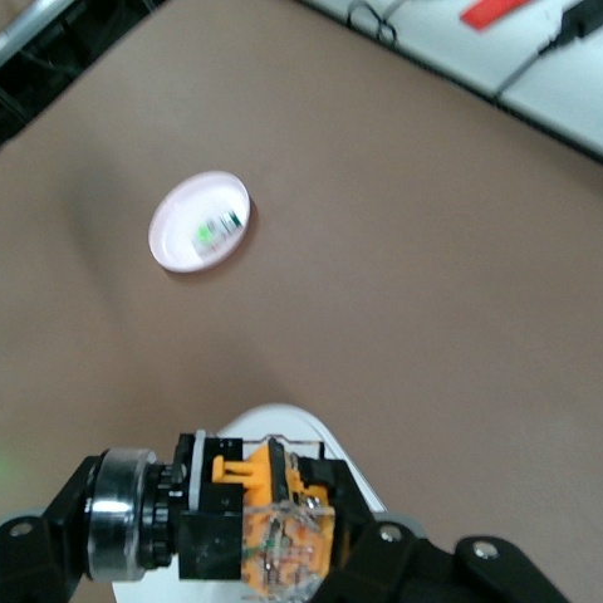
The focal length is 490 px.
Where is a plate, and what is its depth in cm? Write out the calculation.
Pixel: (200, 222)
Opposite edges: (159, 264), (241, 182)
Size in the image = √((241 − 159)² + (264 − 182)²) = 116 px
Physical size ≈ 18.5 cm
Distance = focal length × physical size / size in the image = 490 × 18.5 / 116 = 78.1 cm
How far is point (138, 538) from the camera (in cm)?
12.7
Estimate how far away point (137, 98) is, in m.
1.056
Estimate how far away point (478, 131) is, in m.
0.655
